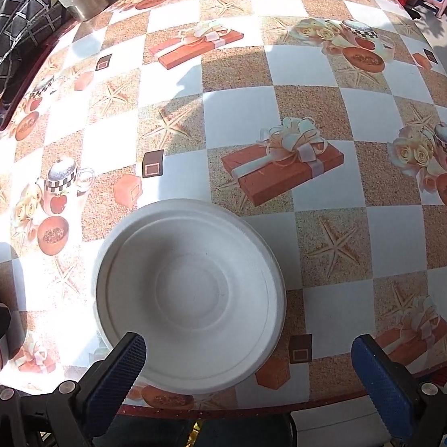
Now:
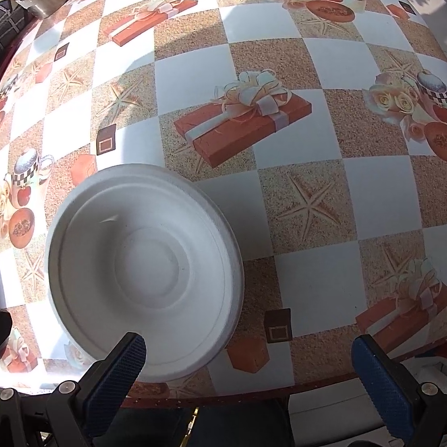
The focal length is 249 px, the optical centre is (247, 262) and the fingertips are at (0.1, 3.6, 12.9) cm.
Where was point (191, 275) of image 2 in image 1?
[230, 300]
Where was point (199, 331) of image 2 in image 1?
[237, 350]
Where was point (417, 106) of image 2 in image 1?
[432, 158]
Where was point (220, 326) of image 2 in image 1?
[260, 346]
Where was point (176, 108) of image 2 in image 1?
[224, 144]
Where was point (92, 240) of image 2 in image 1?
[140, 262]
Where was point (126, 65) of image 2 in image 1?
[174, 91]
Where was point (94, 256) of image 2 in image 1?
[138, 277]
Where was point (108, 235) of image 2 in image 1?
[154, 259]
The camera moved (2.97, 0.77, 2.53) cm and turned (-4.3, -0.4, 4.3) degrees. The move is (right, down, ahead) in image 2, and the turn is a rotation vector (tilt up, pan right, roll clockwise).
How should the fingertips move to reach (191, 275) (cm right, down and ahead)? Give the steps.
Match in image 1: (230, 300)
Lens distortion: small
Without the rotation = (230, 300) rotated by (4.3, 0.4, -4.3) degrees = (234, 282)
Parallax in x = 234 - 191 = 43 px
Pixels from centre = 234 - 247 = -13 px
Depth = (focal length * move right - pixels from centre * move ahead) / parallax = (249 * 2.97 - (-13) * 2.53) / 43 = (739.53 - (-32.89)) / 43 = 772.42 / 43 = 18.0 cm
Right of the camera = (x - centre x) * depth / focal length = (191 - 247) * 18.0 / 249 = -4.0 cm
Down from the camera = (y - centre y) * depth / focal length = (275 - 262) * 18.0 / 249 = 0.9 cm
Offset = (right, down, depth) - fingertips = (-4.0, 0.9, 18.0) - (0.1, 3.6, 12.9) = (-4.1, -2.7, 5.1) cm
Would closing now pinch that exact spot? no
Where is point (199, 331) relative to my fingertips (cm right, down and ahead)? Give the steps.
Match in image 1: (237, 350)
Lens distortion: small
Without the rotation = (237, 350) rotated by (4.3, 0.4, -4.3) degrees = (245, 330)
Parallax in x = 245 - 199 = 46 px
Pixels from centre = 245 - 247 = -2 px
Depth = (focal length * move right - pixels from centre * move ahead) / parallax = (249 * 2.97 - (-2) * 2.53) / 46 = (739.53 - (-5.06)) / 46 = 744.59 / 46 = 16.2 cm
Right of the camera = (x - centre x) * depth / focal length = (199 - 247) * 16.2 / 249 = -3.1 cm
Down from the camera = (y - centre y) * depth / focal length = (331 - 262) * 16.2 / 249 = 4.5 cm
Offset = (right, down, depth) - fingertips = (-3.1, 4.5, 16.2) - (0.1, 3.6, 12.9) = (-3.2, 0.9, 3.3) cm
Would closing now pinch that exact spot? no
